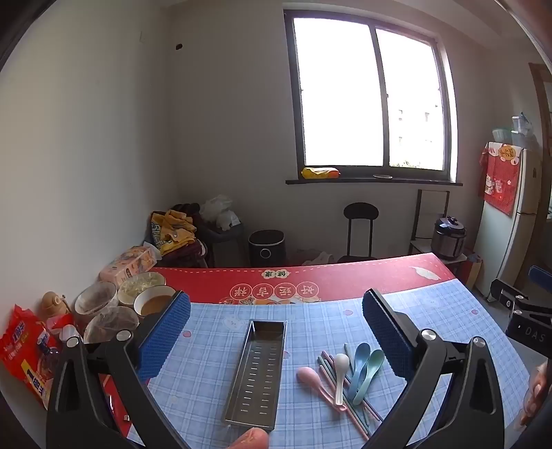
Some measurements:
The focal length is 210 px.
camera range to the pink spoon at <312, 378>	35.8 cm
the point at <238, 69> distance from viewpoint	109.9 cm
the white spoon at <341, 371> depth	35.9 cm
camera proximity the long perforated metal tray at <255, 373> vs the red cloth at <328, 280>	the long perforated metal tray
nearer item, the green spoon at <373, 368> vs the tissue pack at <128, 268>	the green spoon
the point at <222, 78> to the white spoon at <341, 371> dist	158.1 cm
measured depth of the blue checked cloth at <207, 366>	40.5 cm
